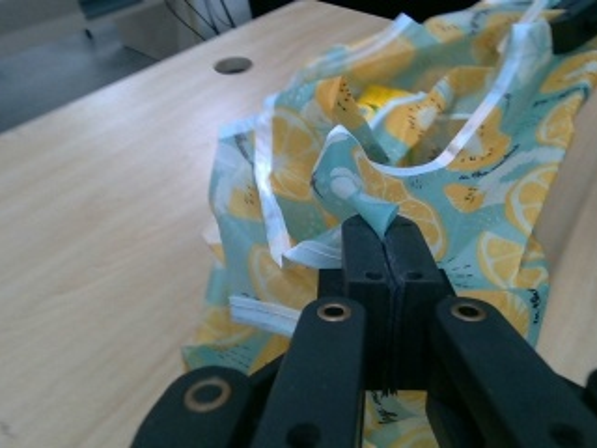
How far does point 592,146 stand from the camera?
1.227 ft

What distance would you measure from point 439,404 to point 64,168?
0.423 metres

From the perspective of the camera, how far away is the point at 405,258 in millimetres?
85

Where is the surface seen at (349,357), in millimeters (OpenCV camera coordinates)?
(8, 20, 60)

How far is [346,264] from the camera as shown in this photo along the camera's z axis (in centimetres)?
8.5

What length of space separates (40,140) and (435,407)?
19.01 inches

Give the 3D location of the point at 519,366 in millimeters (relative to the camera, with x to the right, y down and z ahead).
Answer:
(32, 21, 55)

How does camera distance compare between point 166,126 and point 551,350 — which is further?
point 166,126

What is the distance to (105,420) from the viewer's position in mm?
240

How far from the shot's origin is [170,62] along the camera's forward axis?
547 millimetres

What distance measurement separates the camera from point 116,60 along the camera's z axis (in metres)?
1.837

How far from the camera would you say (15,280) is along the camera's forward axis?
31.5 cm

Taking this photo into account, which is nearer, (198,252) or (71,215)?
(198,252)

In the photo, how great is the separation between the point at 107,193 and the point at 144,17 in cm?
162.3

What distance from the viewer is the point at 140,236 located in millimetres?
336

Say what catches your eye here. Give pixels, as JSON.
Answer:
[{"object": "fabric", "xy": [424, 159]}]

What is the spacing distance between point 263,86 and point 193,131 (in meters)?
0.112

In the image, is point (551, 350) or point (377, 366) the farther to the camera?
point (551, 350)
